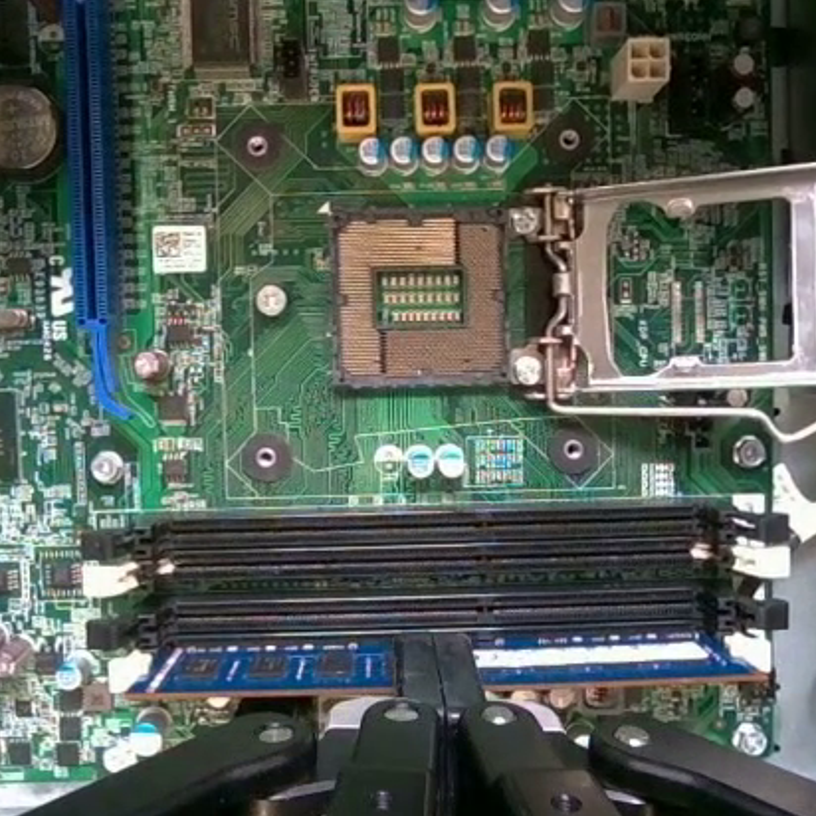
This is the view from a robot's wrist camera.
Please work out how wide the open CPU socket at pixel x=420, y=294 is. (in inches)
1.6
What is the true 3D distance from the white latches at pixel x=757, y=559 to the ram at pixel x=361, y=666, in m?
0.093
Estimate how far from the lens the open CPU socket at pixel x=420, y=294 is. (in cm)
19.0
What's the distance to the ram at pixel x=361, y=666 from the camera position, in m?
0.177
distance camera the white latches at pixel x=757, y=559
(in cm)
17.7
